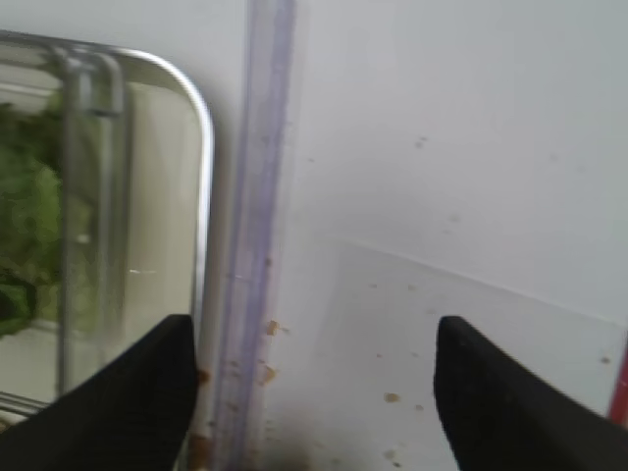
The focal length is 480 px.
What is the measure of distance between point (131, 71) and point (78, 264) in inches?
3.16

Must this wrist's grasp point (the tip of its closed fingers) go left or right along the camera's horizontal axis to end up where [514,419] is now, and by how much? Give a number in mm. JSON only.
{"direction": "right", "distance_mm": 31}

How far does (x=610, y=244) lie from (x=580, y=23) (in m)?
0.089

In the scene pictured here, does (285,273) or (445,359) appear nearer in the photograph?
(445,359)

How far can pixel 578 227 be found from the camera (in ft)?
0.654

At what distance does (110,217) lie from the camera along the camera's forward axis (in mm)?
197

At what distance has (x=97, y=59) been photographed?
0.537 ft

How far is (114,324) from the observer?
8.83 inches

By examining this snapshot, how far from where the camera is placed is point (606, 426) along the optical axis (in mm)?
73

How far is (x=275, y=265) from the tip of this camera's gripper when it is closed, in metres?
0.098

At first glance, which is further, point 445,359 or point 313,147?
point 313,147

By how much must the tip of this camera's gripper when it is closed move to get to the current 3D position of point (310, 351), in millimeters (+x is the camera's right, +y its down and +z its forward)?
(-3, 27, 101)

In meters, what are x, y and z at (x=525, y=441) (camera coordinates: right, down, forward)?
(0.030, 0.032, 0.070)

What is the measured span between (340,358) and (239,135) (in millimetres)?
110

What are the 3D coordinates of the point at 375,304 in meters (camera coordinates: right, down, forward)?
(0.026, 0.037, 0.214)

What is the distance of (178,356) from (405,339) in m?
0.138

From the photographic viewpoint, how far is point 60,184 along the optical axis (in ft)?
0.573

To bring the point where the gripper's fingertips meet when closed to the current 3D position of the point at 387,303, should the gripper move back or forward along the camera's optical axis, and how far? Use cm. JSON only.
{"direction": "forward", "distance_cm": 9.4}

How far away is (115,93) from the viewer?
170mm

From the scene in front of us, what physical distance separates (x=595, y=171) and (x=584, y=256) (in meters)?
0.035

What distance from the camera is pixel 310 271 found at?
214mm

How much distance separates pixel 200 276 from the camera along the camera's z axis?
0.218 metres

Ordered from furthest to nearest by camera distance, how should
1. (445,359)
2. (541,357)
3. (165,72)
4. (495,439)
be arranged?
(541,357) > (165,72) > (445,359) > (495,439)

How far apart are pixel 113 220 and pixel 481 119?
0.157 meters

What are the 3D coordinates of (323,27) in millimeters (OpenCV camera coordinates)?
(3, -78, 195)

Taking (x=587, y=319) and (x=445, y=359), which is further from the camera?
(x=587, y=319)

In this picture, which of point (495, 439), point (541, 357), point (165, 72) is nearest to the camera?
point (495, 439)
